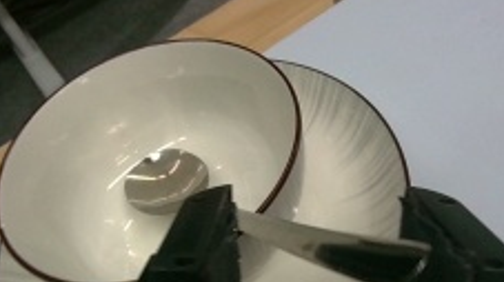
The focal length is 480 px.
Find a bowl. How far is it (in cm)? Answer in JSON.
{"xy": [78, 167], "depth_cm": 20.4}
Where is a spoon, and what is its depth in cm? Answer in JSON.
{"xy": [163, 180], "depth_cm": 21.3}
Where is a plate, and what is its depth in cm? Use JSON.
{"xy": [336, 167], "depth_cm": 22.8}
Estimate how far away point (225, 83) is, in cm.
20.3
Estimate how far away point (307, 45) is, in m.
0.30
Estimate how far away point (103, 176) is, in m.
0.21
